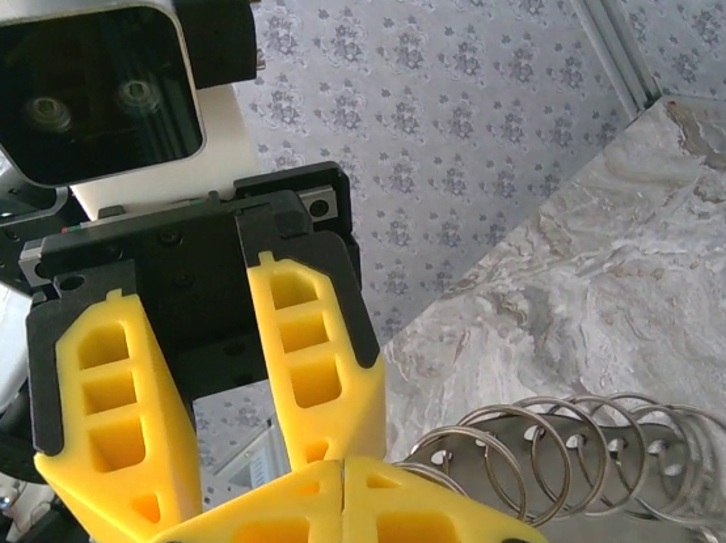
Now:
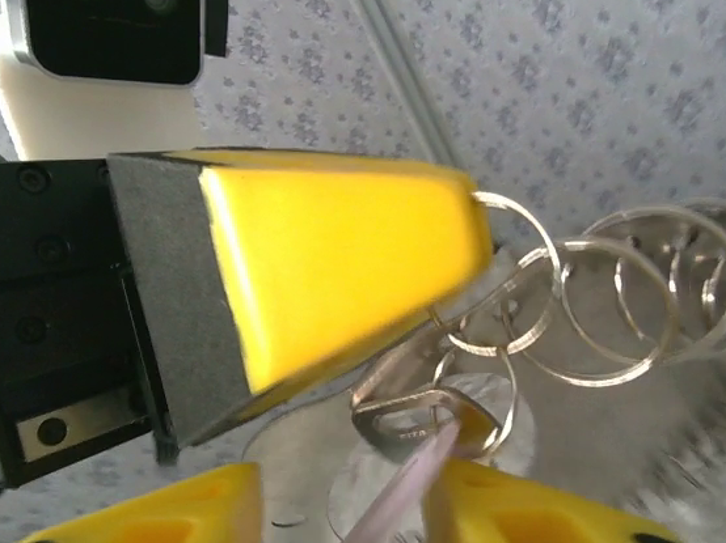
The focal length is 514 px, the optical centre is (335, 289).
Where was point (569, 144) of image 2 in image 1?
out of view
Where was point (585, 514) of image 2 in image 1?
on the gripper
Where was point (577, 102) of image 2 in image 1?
out of view
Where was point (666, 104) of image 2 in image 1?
out of view
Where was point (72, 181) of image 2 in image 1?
moved
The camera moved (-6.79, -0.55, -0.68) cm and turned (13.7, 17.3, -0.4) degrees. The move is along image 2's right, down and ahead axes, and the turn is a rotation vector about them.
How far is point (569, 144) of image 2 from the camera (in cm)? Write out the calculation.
Same point in image 1: out of view, so can't triangulate
Estimated depth ≈ 65.1 cm
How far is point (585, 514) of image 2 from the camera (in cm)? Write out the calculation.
Same point in image 1: it moves with the camera, so can't triangulate
Estimated depth ≈ 6.8 cm
